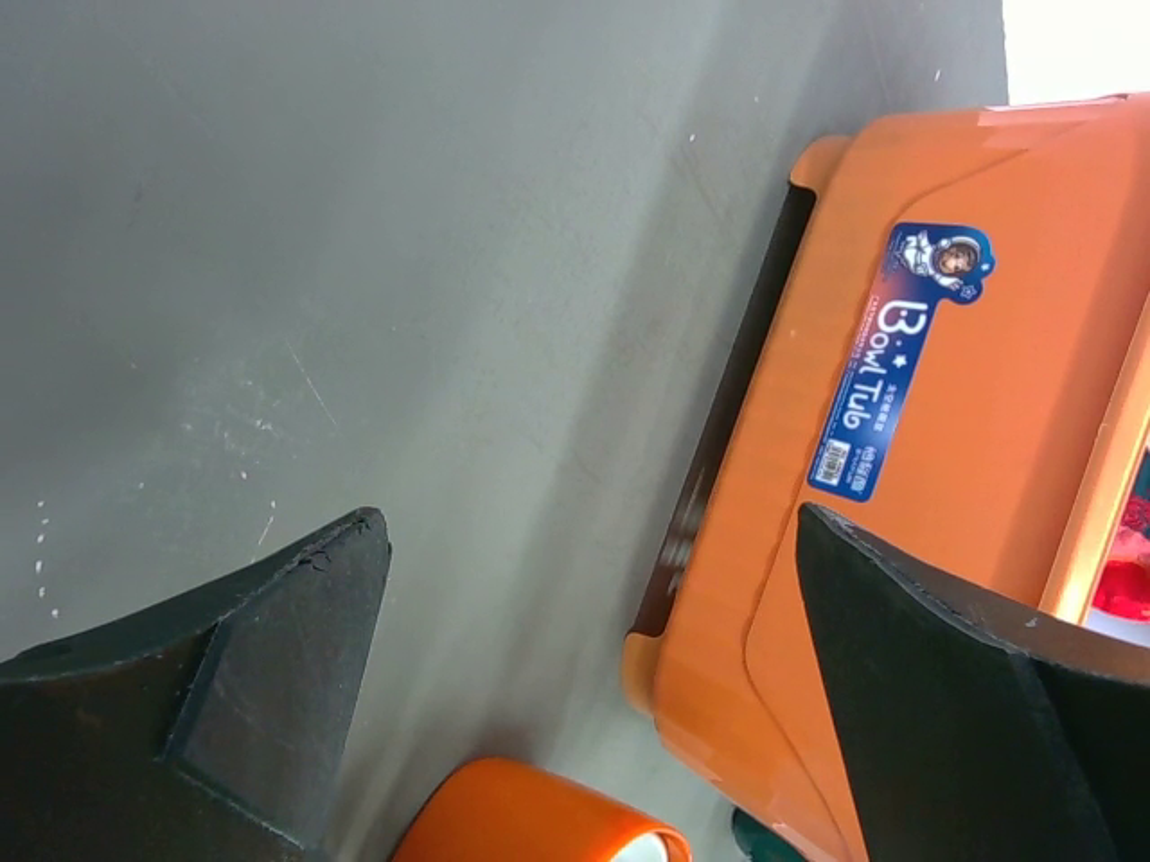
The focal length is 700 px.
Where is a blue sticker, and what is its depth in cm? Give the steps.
Location: (931, 261)
Edge pixels: (854, 500), (951, 225)
Span in pixels = sqrt((951 - 854)**2 + (500 - 225)**2) = 292 px
Real span ~ 11.9 cm
Distance = focal length * real span / span in pixels = 700 * 11.9 / 292 = 28.5 cm
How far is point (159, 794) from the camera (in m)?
0.072
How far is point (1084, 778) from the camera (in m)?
0.061
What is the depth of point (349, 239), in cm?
18.4
